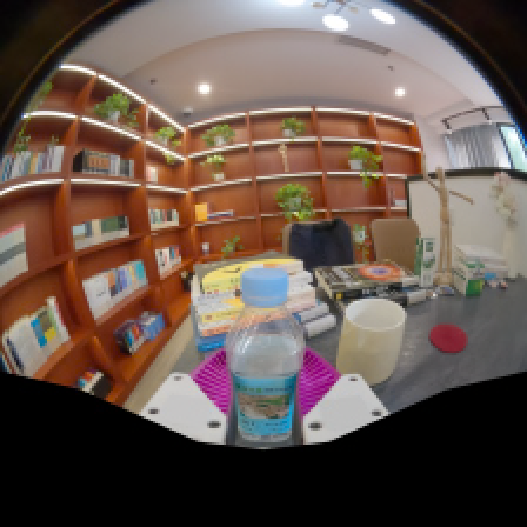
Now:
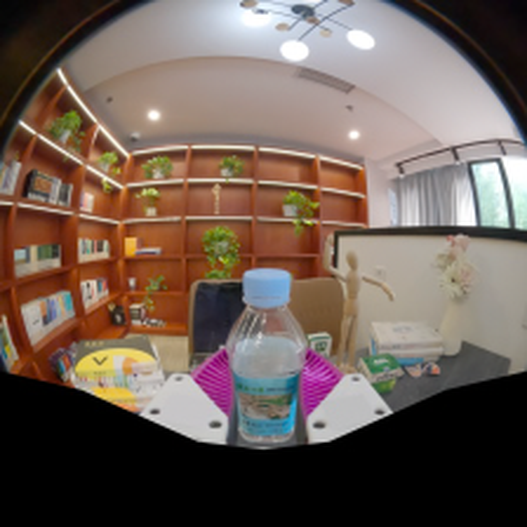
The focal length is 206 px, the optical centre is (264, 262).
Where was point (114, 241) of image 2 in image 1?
[183, 209]
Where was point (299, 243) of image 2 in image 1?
[368, 196]
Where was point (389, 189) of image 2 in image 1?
[441, 144]
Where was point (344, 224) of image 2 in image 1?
[407, 177]
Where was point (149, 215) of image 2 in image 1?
[218, 180]
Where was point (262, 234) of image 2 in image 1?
[332, 188]
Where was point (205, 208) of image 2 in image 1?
[274, 167]
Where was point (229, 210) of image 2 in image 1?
[298, 167]
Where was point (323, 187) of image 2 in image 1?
[382, 141]
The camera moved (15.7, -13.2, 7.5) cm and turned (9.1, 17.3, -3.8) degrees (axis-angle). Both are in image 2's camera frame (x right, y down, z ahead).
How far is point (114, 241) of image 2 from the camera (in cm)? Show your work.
Match in image 1: (183, 209)
Lens distortion: too large to triangulate
Depth by eye ≈ 196.4 cm
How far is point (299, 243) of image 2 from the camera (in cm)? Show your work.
Match in image 1: (368, 196)
Lens distortion: too large to triangulate
Depth by eye ≈ 257.0 cm
